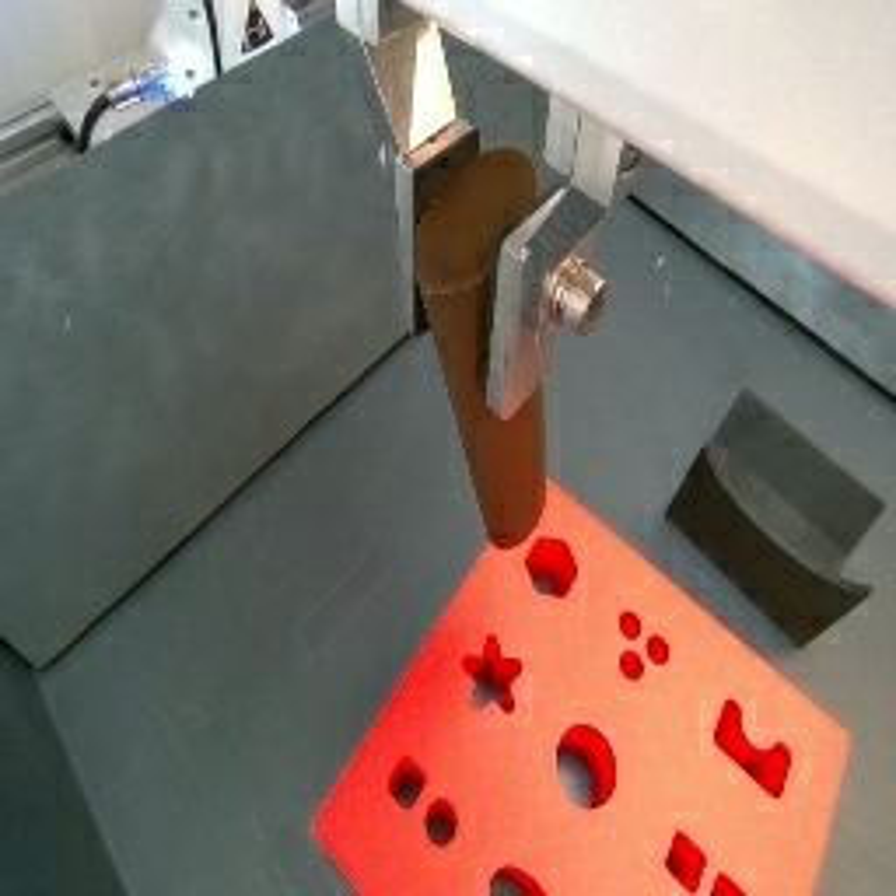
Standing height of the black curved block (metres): 0.064
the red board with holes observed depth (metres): 0.324
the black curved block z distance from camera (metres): 0.437
